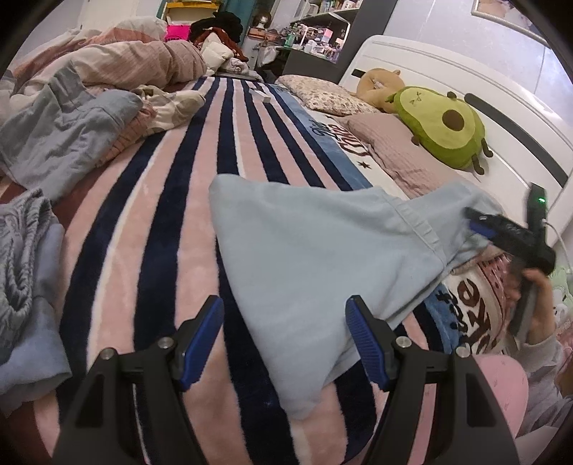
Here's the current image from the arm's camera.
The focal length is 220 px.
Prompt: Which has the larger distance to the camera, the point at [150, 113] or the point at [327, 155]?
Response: the point at [327, 155]

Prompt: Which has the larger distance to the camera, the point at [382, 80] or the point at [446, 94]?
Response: the point at [382, 80]

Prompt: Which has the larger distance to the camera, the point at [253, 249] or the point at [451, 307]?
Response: the point at [451, 307]

